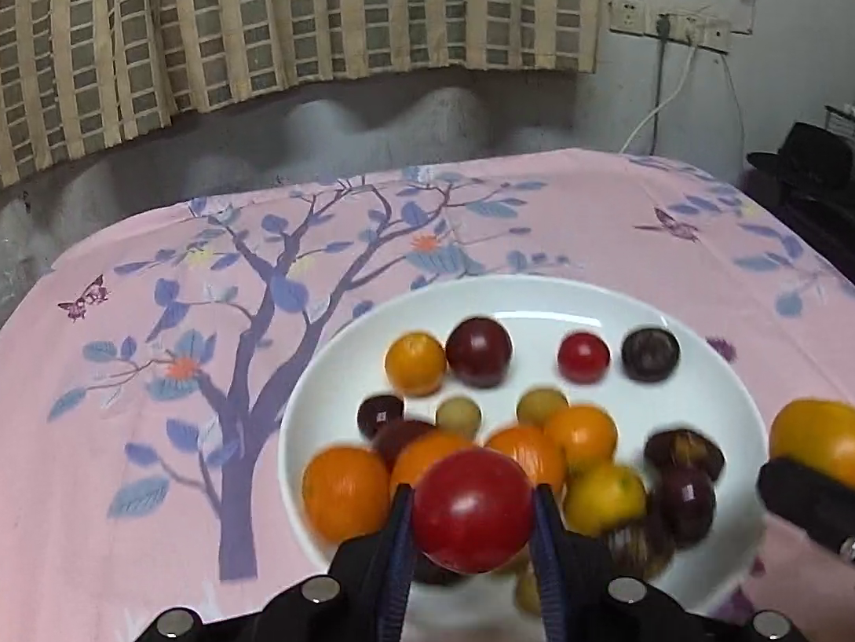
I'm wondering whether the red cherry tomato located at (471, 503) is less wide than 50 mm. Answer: Yes.
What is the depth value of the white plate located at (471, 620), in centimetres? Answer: 19 cm, roughly.
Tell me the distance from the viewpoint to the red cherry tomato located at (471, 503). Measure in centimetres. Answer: 10 cm or so.
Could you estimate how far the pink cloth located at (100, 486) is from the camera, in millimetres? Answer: Roughly 229 mm.
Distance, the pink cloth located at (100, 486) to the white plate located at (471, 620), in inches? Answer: My estimate is 9 in.
